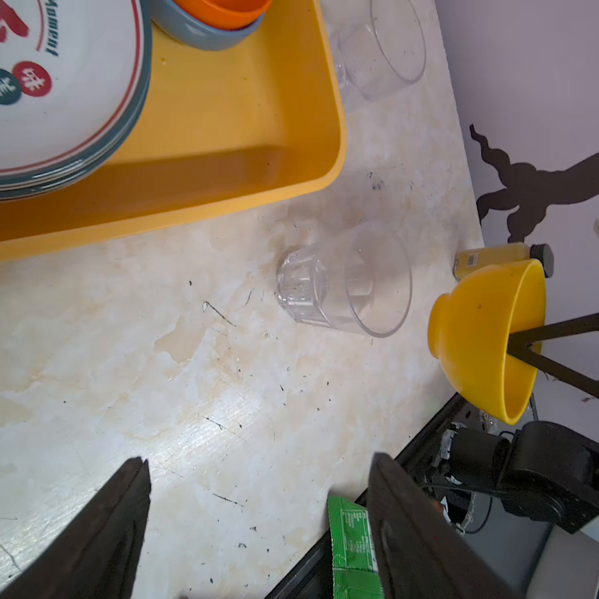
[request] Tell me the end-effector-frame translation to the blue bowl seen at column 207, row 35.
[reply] Left 1.2 in; up 5.1 in; forward 9.1 in
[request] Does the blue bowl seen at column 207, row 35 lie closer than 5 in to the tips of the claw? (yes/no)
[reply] No
